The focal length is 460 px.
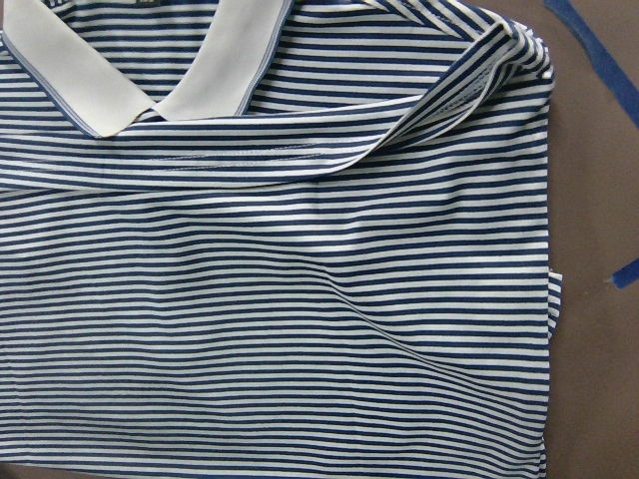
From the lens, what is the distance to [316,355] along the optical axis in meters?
0.29

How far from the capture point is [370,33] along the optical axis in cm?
24.6

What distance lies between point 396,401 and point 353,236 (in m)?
0.11

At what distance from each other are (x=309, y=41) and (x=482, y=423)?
0.795ft

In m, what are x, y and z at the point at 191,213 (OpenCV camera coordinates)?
(-0.080, -0.015, 0.283)

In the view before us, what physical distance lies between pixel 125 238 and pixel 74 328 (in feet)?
0.27

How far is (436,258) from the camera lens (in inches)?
10.44

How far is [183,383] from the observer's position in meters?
0.32

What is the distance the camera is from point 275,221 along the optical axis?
27.2 centimetres

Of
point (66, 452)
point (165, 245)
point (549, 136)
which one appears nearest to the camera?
point (549, 136)

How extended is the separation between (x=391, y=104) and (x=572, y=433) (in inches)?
8.65

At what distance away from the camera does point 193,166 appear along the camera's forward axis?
0.28 meters

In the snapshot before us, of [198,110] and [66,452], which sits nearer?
[198,110]

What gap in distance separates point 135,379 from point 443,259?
225 mm

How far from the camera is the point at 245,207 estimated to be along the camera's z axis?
275 mm

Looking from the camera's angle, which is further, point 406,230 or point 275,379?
point 275,379

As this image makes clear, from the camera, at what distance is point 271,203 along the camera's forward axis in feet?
0.89

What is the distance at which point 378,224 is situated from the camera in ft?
0.86

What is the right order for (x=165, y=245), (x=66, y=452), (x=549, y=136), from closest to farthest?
(x=549, y=136) < (x=165, y=245) < (x=66, y=452)

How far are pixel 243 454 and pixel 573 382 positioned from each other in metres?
0.21

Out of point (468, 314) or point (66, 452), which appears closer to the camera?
point (468, 314)

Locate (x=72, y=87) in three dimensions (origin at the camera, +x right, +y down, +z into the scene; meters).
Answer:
(-0.151, -0.092, 0.280)

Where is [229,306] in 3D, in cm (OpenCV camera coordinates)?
(-5.9, 4.5, 29.8)
